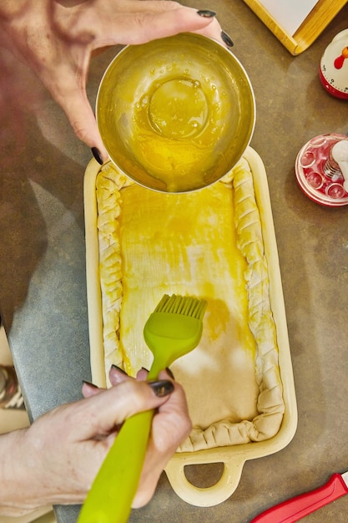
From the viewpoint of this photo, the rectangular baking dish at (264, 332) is 0.666 m away.
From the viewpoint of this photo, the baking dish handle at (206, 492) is 0.662 m away.
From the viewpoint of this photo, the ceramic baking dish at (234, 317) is 0.683 m away.
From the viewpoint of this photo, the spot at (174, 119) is 0.630 m away.
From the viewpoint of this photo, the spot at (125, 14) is 0.627 m away.
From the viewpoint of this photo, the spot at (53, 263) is 0.719 m away.
